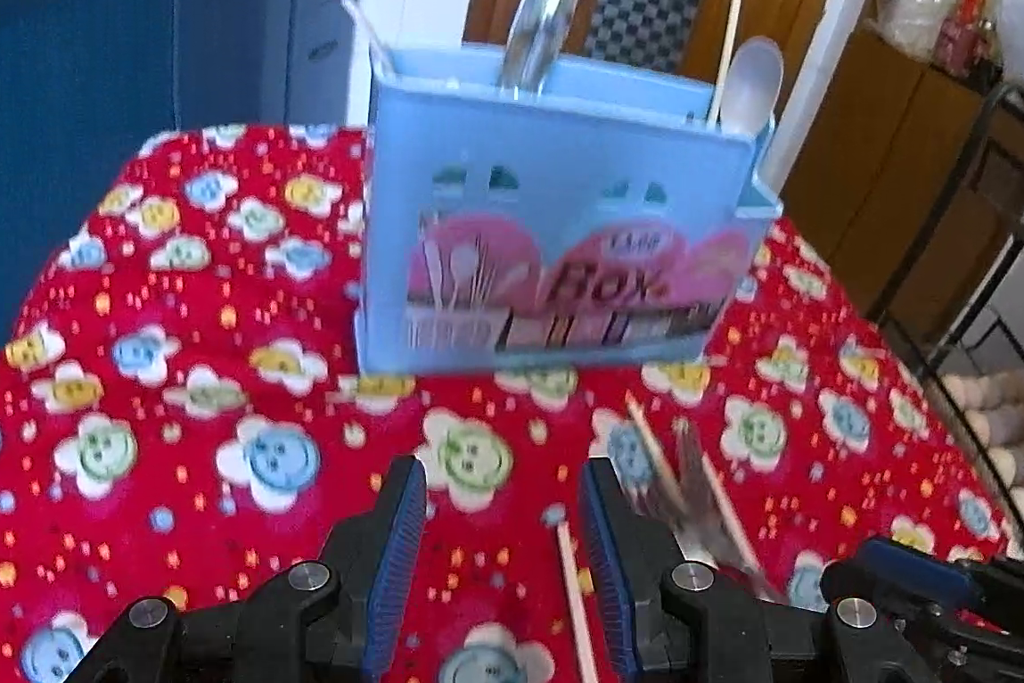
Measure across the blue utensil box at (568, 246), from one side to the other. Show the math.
Actual size ~ 14.0 cm
Opposite edges: (566, 365), (572, 57)
Size in pixels = sqrt((572 - 566)**2 + (365 - 57)**2) = 308 px
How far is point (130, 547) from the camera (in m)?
0.152
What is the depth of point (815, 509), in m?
0.228
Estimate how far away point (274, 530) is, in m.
0.176
